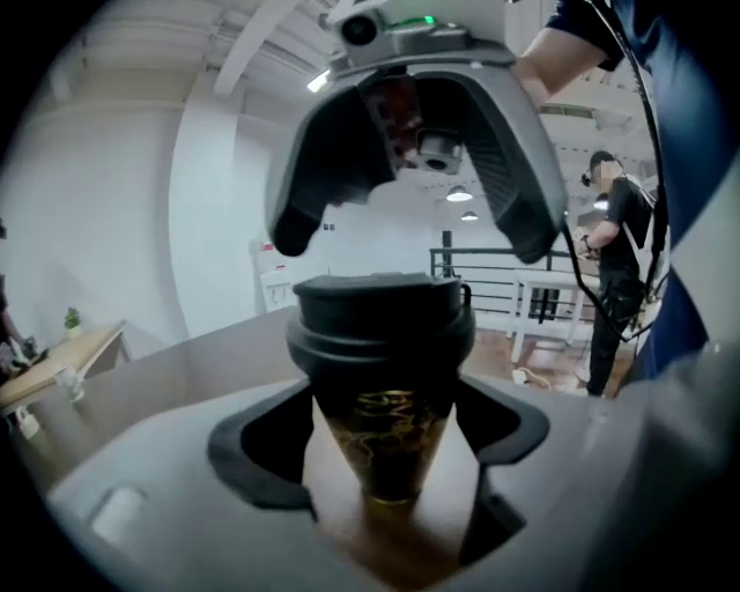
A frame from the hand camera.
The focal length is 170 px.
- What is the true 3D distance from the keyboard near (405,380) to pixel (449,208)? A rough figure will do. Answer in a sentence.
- This photo doesn't show any keyboard.
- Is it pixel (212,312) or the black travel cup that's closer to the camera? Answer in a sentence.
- In the comparison between pixel (212,312) and the black travel cup, the closer to the camera is the black travel cup.
